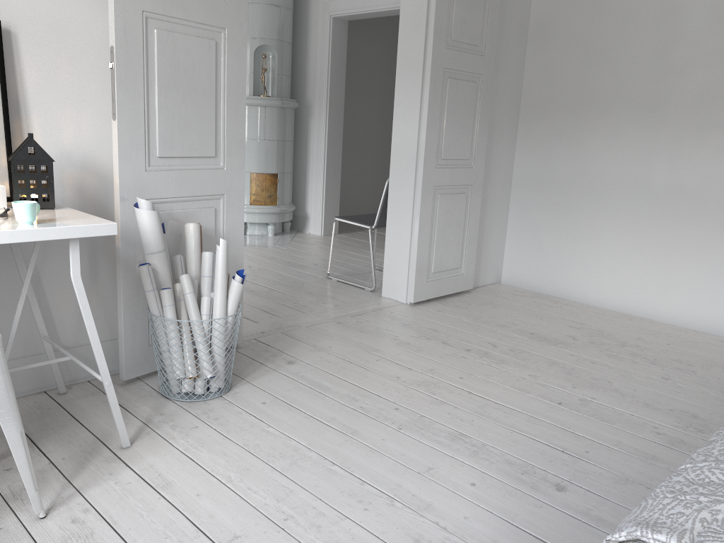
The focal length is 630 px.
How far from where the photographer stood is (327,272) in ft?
15.4

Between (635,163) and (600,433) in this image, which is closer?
(600,433)

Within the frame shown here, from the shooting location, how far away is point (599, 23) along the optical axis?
13.5 feet

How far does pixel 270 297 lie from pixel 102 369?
2.09 m

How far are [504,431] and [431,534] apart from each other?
742mm

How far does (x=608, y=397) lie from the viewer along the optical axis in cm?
277

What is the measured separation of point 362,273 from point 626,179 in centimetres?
201

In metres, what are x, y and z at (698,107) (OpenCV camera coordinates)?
(2.02, -0.98, 3.77)

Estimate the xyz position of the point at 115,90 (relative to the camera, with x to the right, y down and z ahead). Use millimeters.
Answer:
(-923, -669, 2349)

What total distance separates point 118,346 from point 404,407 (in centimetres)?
126

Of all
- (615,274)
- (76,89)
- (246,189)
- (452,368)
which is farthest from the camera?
(246,189)

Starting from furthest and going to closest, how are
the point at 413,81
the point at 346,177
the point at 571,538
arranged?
the point at 346,177, the point at 413,81, the point at 571,538

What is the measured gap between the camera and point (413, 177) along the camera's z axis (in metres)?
3.92

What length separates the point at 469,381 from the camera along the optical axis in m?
2.87

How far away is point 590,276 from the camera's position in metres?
4.37

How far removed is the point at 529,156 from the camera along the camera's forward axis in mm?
4591

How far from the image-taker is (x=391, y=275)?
4.16 meters

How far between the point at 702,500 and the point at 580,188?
3.66 meters

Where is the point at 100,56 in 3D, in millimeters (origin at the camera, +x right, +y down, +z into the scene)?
(-1018, -828, 2437)

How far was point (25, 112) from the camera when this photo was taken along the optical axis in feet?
7.51

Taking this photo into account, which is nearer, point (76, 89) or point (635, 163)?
point (76, 89)

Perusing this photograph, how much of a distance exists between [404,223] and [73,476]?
2.57m

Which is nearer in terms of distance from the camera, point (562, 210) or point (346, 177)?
point (562, 210)
